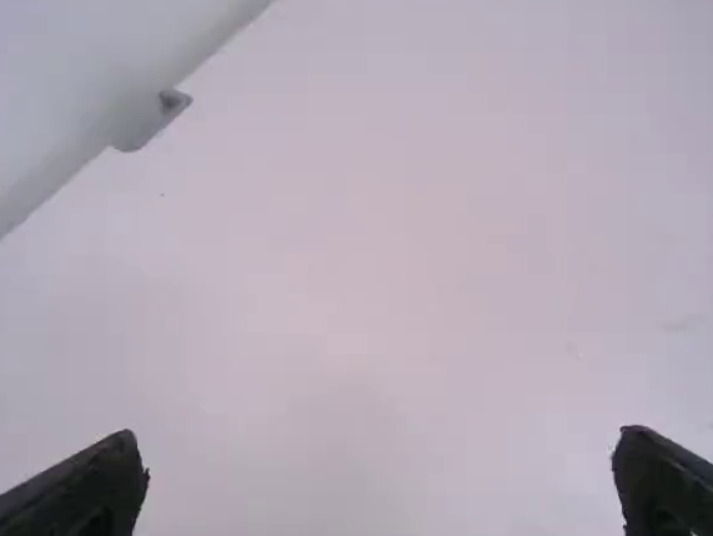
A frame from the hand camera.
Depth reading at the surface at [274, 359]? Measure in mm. Approx. 227 millimeters
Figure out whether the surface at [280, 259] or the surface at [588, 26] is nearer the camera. The surface at [280, 259]
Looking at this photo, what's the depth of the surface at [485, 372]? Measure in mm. Approx. 199 millimeters
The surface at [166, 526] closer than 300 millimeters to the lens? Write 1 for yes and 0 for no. 1
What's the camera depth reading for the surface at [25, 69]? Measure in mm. Approx. 330 millimeters
